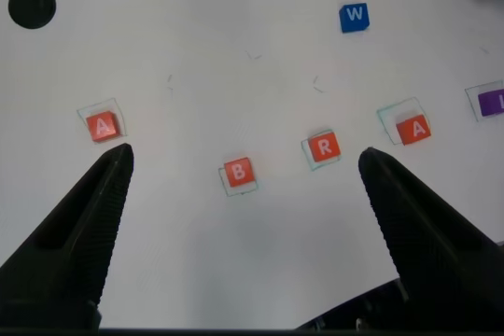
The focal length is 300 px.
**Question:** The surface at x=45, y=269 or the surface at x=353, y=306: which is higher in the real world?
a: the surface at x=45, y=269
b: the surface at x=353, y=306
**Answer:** a

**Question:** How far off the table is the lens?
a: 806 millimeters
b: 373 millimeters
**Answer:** b

